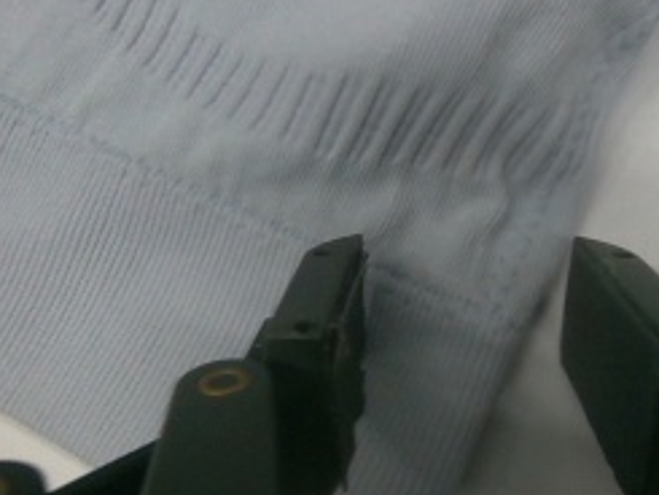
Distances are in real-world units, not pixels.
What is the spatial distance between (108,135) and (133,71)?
0.018 metres

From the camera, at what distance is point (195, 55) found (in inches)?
5.43

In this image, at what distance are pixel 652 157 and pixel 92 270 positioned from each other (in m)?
0.117

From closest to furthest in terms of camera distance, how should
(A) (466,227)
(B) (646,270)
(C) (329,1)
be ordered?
(B) (646,270)
(A) (466,227)
(C) (329,1)

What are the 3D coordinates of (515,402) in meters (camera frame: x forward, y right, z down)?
(0.088, 0.029, 0.024)

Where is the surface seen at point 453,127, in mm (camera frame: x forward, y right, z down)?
(107, 23, -22)

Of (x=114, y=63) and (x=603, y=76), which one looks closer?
(x=603, y=76)

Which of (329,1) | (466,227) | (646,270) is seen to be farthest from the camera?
(329,1)

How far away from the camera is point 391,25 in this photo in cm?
11.8

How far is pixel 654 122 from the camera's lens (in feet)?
0.388

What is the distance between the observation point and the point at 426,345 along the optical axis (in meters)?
0.094

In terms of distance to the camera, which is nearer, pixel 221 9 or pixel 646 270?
pixel 646 270

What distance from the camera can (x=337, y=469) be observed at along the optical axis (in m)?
0.076

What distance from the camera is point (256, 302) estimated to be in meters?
0.107

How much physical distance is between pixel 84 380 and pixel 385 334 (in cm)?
5.7

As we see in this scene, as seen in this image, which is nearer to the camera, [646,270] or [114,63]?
[646,270]

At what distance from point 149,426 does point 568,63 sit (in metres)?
0.100

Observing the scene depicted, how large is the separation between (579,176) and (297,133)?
0.180 ft

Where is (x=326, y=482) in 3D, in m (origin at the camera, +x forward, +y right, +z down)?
(0.076, 0.000, 0.031)

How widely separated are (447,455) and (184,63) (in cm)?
10.3

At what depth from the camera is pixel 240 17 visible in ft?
0.455

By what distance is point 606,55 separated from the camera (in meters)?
0.106

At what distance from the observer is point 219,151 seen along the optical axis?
12.3 centimetres
